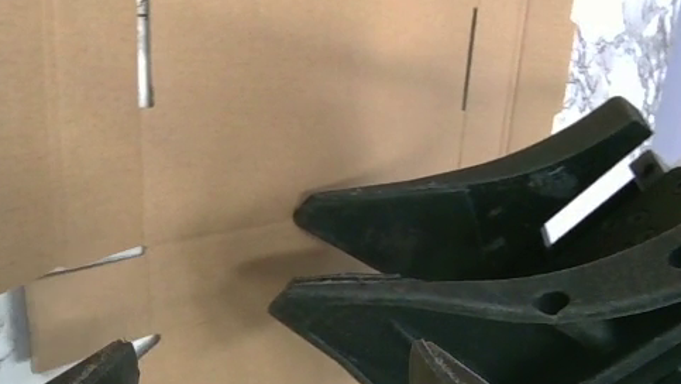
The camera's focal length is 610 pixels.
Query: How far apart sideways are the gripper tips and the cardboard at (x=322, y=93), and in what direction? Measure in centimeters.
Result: Maybe 1.6 centimeters right.
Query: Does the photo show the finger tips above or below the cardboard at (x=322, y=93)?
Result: In the photo, the finger tips are below the cardboard at (x=322, y=93).
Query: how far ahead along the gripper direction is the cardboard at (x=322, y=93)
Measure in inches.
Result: Approximately 4.7 inches.
